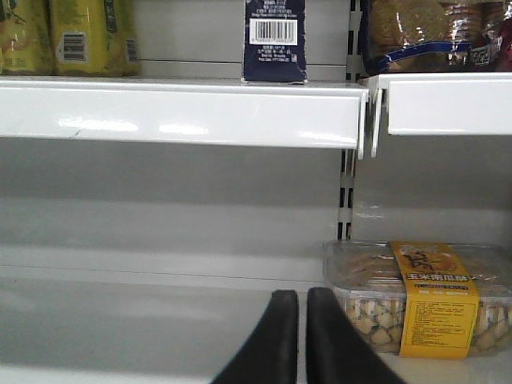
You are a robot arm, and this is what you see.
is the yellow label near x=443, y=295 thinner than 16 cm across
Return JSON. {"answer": true}
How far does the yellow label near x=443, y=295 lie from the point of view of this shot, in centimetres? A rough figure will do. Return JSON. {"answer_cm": 47}
